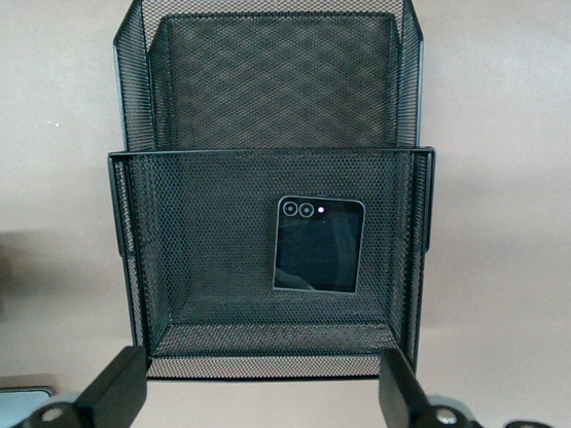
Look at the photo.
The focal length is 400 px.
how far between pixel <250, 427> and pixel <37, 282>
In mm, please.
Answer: 331mm
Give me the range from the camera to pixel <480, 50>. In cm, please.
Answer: 42.2cm
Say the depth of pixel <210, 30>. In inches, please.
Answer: 16.7in
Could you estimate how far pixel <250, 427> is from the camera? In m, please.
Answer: 0.532m
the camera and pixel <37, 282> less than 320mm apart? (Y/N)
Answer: N
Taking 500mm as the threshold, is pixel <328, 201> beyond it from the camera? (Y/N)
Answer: N
